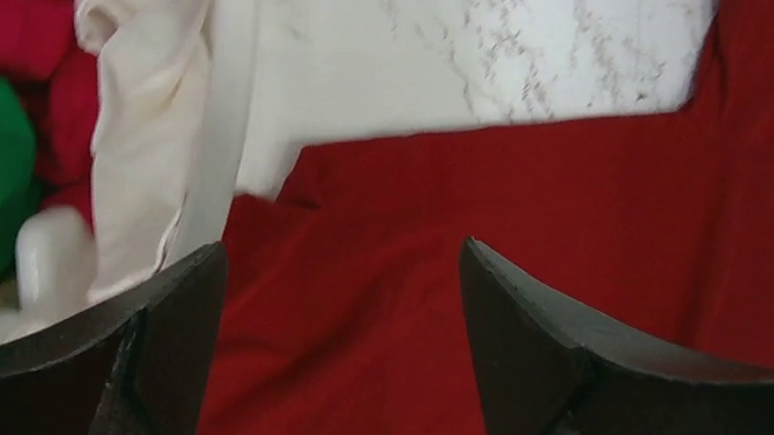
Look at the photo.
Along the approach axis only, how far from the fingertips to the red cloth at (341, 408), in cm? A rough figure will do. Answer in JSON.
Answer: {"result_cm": 2}
